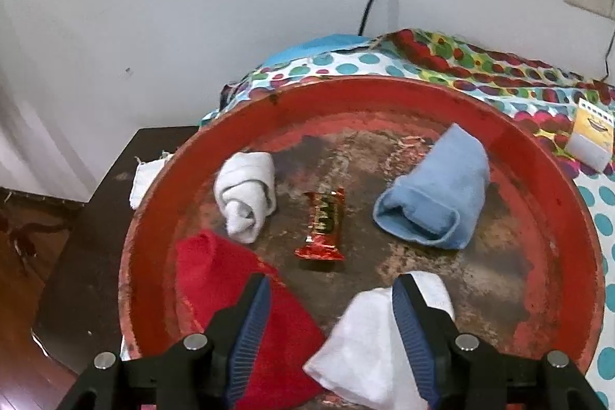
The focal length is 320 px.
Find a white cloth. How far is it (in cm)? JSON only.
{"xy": [245, 184], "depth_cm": 20.8}
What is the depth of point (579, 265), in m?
0.16
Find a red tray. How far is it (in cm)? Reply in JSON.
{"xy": [527, 285], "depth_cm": 18.1}
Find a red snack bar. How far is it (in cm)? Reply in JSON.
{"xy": [323, 238], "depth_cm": 20.0}
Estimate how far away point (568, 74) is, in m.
0.35
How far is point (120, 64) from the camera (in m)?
0.49
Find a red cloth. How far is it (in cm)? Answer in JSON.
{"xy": [216, 268], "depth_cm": 14.6}
